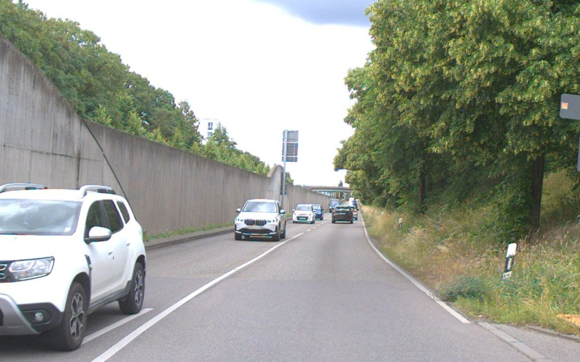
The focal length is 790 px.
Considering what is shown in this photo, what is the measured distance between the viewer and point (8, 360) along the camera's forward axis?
7.57 meters

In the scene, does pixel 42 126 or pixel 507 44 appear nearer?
pixel 507 44

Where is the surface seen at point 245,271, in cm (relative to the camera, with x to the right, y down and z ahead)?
(-99, 193, 1779)

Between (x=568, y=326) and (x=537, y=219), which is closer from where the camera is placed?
(x=568, y=326)

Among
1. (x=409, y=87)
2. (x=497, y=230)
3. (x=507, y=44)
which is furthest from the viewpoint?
(x=497, y=230)

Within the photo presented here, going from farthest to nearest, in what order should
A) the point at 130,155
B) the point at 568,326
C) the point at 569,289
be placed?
the point at 130,155
the point at 569,289
the point at 568,326

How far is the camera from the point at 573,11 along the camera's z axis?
51.2ft

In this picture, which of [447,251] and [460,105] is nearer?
[460,105]

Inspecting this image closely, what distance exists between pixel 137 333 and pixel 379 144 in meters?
23.5

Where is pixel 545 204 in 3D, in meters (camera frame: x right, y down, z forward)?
(7.46, 0.66, 22.75)

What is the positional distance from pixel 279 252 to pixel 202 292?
1145 centimetres

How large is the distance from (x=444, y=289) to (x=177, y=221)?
67.5ft

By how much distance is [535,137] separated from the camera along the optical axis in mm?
14782

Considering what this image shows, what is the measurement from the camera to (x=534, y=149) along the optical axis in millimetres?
15207

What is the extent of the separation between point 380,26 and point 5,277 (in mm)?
13201

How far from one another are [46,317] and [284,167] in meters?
66.0

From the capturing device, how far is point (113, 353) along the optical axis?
25.9 feet

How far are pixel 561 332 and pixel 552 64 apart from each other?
6.36m

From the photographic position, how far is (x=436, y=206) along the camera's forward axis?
120 ft

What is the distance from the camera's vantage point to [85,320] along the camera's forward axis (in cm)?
849

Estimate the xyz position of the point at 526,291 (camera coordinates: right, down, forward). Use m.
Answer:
(3.30, 1.47, 10.85)

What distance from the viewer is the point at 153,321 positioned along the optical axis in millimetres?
10045

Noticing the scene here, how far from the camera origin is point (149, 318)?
10.4 metres
